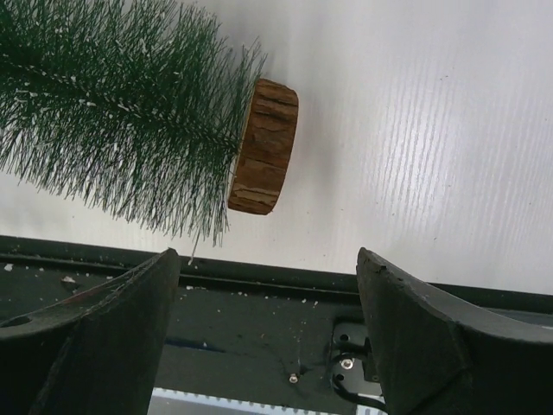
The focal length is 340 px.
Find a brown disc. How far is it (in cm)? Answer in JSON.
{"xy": [268, 142], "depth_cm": 17.4}
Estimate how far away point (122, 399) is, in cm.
9.2
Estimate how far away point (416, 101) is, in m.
0.229
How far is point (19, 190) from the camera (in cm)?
30.0
